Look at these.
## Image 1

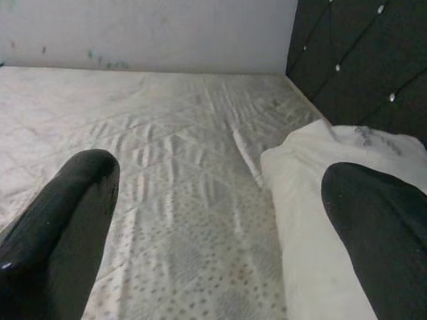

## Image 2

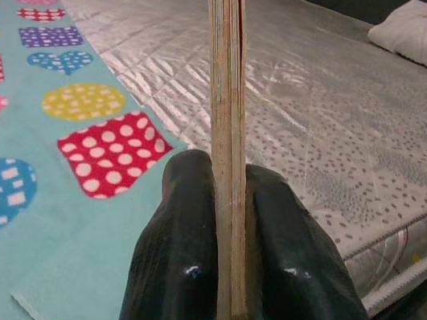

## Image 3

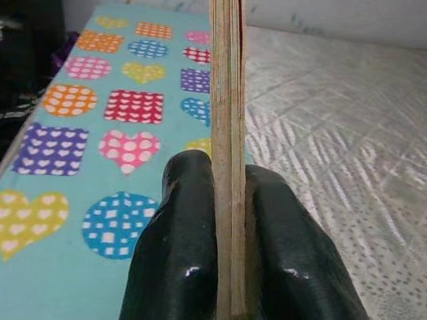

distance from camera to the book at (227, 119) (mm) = 90
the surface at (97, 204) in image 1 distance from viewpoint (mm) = 83
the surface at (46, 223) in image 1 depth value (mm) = 64
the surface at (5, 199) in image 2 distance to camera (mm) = 347
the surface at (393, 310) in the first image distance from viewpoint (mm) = 72
